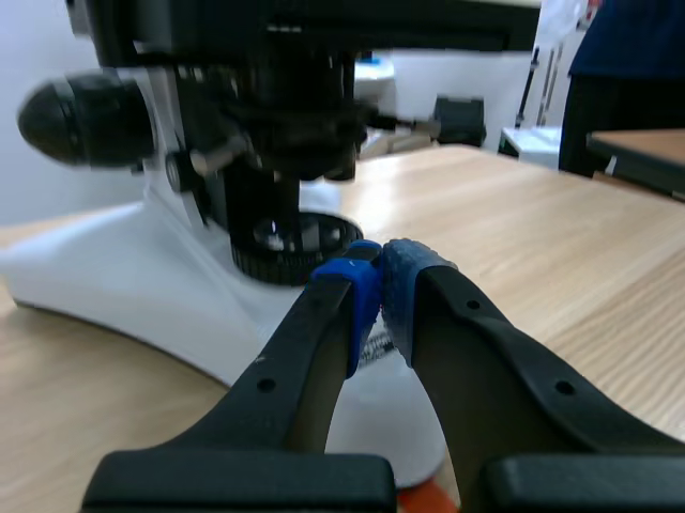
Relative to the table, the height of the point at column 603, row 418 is 13 centimetres.
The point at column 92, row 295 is 4 centimetres above the table.
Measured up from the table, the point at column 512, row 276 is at 0 centimetres.
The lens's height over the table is 17 centimetres.
